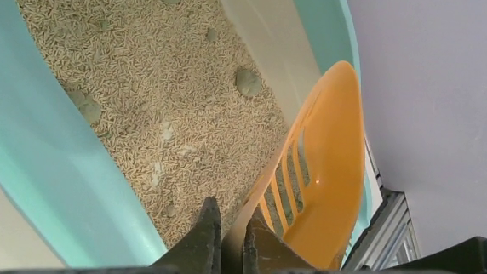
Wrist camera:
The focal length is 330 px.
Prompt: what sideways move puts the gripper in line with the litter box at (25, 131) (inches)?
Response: 4.1 to the left

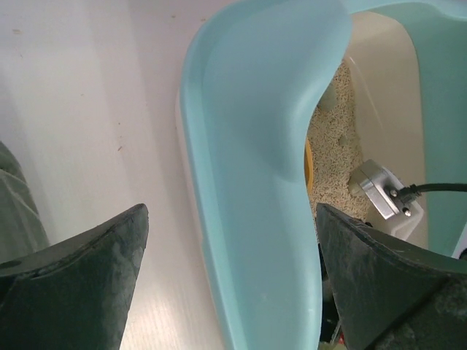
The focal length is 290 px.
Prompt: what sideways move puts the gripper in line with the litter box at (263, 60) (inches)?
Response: 0.7 to the right

